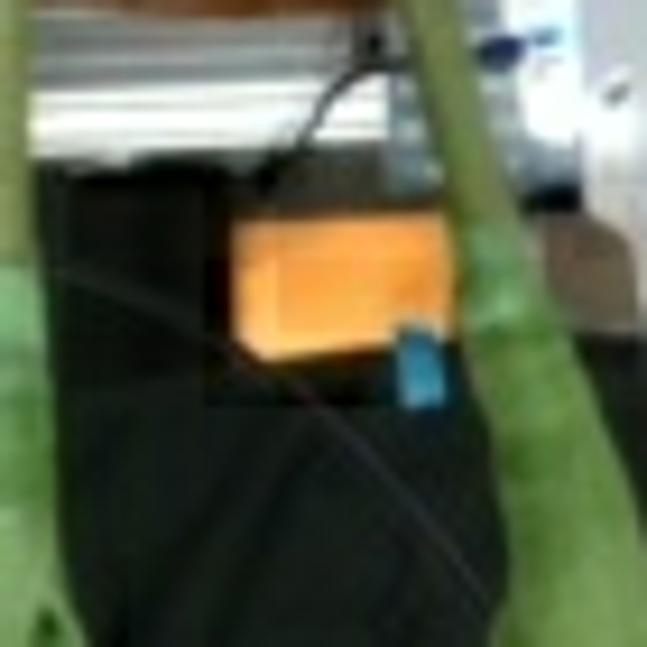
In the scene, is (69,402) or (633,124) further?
(69,402)

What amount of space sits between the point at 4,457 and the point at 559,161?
0.555 metres

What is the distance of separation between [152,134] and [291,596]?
575mm

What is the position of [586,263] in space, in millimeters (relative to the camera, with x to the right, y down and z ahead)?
(421, -95, 2235)

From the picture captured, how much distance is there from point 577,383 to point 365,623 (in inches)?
41.55

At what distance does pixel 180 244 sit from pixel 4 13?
216.5 centimetres

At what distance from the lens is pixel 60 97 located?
25.04 inches

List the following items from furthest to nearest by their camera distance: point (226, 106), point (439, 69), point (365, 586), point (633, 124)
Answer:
point (365, 586) → point (226, 106) → point (633, 124) → point (439, 69)

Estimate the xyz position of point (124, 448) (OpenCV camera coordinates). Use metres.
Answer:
(-0.169, 0.107, 1.191)

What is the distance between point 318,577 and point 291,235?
1.299 m

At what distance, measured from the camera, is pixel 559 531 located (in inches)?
3.96

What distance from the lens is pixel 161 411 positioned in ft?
3.931

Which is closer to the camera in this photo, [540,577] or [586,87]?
[540,577]

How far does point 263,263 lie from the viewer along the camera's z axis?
2.377 metres

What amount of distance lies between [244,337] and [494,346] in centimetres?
223.5

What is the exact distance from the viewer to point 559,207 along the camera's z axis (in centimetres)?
224.7

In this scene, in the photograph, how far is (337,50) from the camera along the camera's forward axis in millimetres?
633

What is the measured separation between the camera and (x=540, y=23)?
49.2 cm

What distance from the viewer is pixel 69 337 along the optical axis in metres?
2.165

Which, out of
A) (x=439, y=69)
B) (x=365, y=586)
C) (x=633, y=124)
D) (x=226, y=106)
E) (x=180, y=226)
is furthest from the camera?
(x=180, y=226)

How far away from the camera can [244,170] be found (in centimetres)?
229.0

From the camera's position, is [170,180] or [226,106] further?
[170,180]

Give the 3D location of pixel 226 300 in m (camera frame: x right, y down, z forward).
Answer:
(-0.163, -0.038, 2.355)
